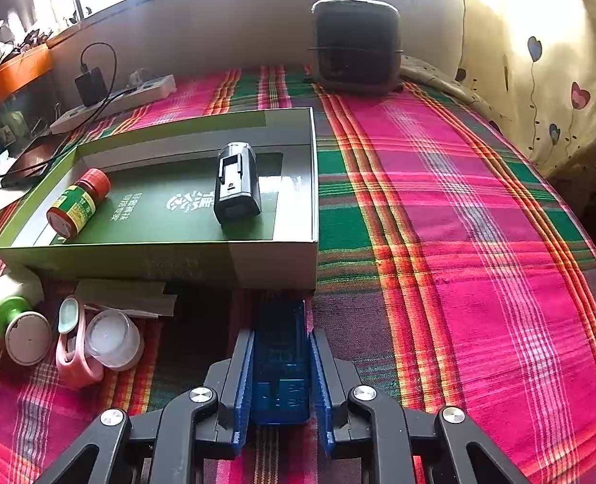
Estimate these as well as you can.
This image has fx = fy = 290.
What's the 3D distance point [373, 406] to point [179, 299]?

10.7 centimetres

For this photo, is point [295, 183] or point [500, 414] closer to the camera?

point [500, 414]

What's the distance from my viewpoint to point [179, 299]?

13.8 centimetres

